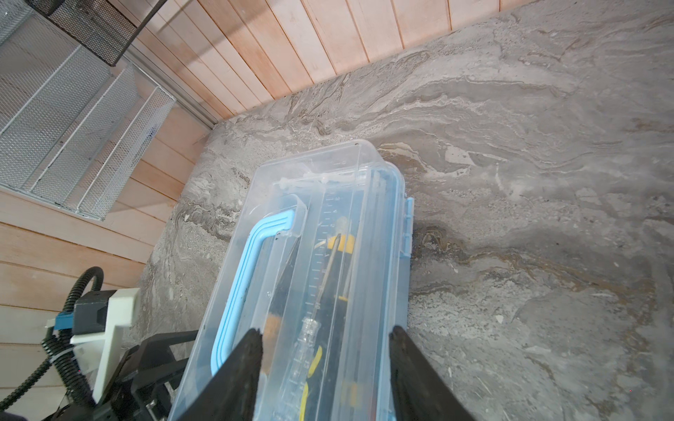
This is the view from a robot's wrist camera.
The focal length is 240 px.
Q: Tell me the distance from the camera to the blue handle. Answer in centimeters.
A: around 20.8 cm
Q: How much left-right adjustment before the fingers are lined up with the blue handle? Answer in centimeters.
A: 3.6 cm left
